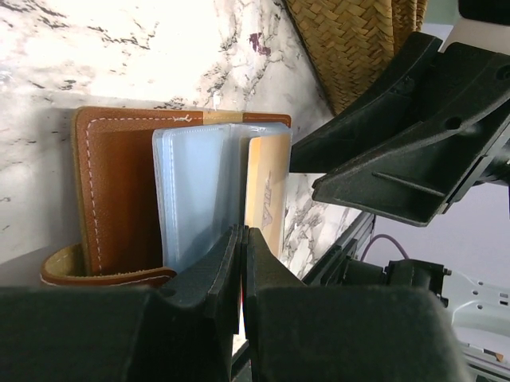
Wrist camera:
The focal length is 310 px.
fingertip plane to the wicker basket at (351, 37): 12.0 centimetres.
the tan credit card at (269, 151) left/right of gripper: Right.
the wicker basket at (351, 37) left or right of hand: Right.
